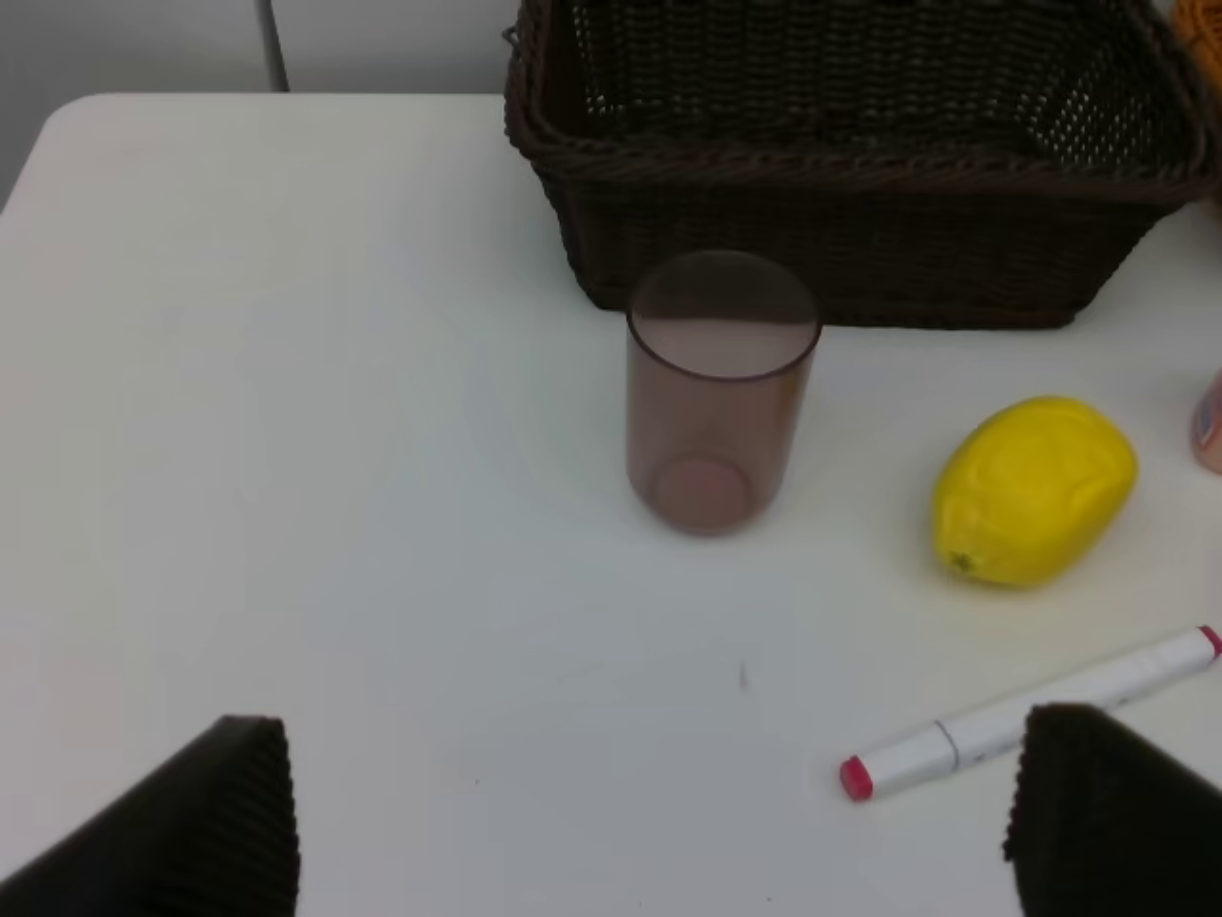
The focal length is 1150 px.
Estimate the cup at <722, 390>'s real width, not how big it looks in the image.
It's about 62 millimetres across.
